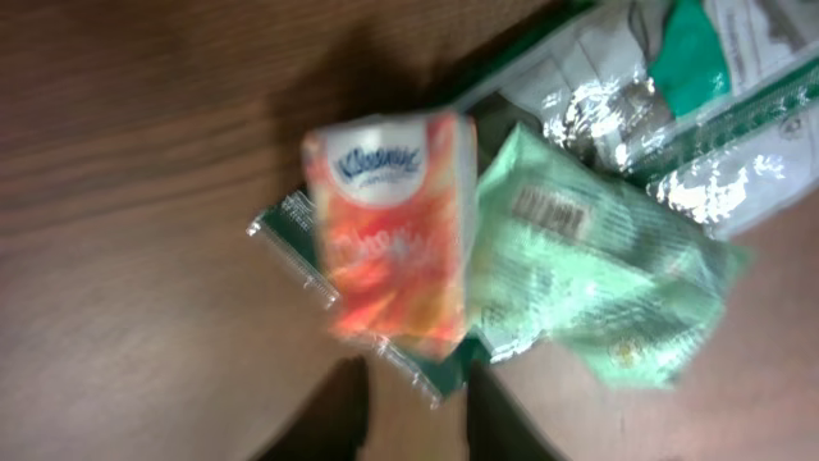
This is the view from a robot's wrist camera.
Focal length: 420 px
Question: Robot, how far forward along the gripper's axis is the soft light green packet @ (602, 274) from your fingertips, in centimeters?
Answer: About 5.7 cm.

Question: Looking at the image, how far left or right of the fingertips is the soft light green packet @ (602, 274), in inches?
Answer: Right 2.8 in.

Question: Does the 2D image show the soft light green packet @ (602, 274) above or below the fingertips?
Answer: Above.

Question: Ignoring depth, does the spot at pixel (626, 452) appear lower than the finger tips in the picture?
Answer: Yes.

